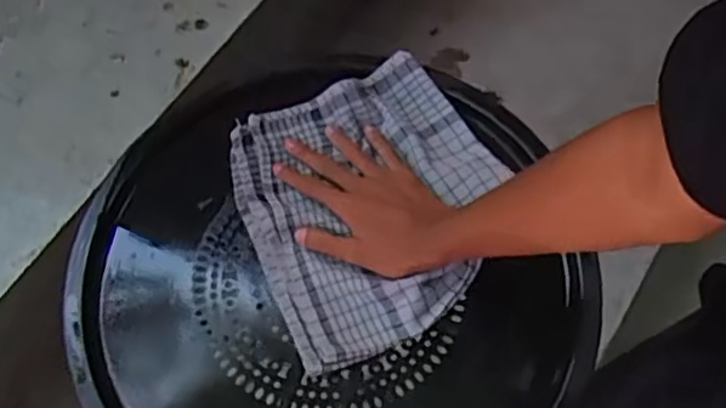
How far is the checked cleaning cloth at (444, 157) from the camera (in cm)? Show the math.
Edge pixels: (326, 88), (430, 327)
Actual size ≈ 23.5 cm
Apparent size = √((430 - 326)² + (327 - 88)²) = 261 px
Focal length ≈ 740 px
Distance from the camera = focal length × actual size / apparent size = 740 × 23.5 / 261 = 66.6 cm
